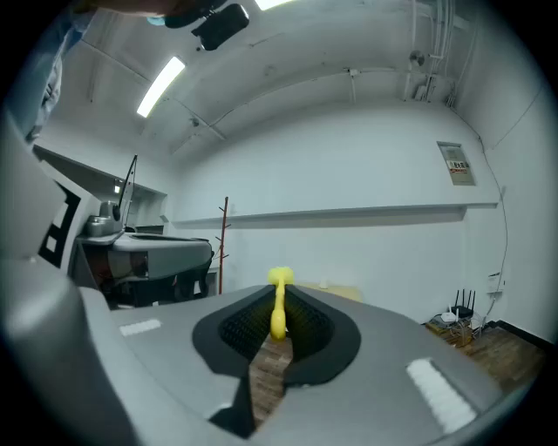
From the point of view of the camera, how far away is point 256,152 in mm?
1755

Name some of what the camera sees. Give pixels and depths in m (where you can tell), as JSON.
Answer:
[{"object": "table", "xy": [344, 292], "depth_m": 0.977}, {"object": "yellow brush", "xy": [277, 306]}]

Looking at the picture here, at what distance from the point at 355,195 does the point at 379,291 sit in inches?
37.01

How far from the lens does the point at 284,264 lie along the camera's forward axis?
1432 millimetres

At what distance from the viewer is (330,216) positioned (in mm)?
1324

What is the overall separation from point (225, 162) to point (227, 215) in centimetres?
99.5

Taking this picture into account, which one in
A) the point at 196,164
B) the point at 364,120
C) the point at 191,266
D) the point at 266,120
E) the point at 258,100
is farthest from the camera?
the point at 196,164

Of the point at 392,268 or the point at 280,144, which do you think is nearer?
the point at 392,268

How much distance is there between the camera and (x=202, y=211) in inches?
79.86

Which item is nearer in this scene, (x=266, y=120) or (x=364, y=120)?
(x=364, y=120)

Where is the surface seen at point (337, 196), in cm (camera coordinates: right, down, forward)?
(53.9, -23.5, 117.9)

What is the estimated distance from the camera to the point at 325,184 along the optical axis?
4.111 feet

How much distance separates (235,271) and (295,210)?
3.818 ft

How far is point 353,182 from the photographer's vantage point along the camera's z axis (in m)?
1.139

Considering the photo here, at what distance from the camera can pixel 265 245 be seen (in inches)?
62.16

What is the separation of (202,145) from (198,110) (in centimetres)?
94.0

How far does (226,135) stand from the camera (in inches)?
86.53

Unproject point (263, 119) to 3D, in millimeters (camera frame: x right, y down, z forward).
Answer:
(-285, -1698, 1874)
